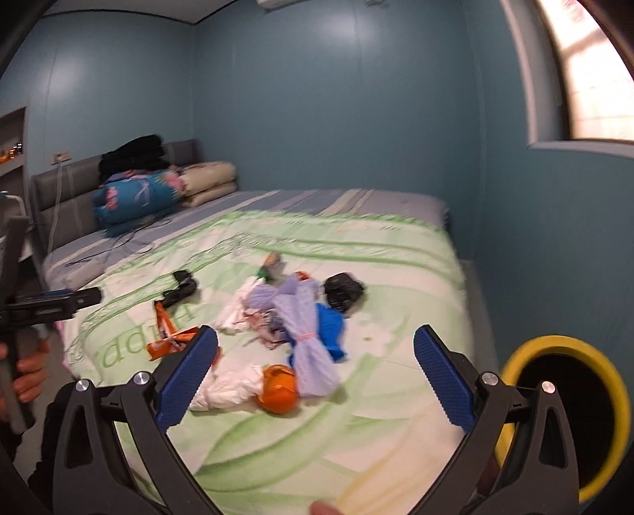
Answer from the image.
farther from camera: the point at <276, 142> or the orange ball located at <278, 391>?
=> the point at <276, 142>
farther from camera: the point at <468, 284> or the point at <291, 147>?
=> the point at <291, 147>
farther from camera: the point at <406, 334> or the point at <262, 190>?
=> the point at <262, 190>
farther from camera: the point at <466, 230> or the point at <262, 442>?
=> the point at <466, 230>
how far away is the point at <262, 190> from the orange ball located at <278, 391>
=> 2.02 metres
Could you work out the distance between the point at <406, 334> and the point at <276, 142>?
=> 1.96 metres
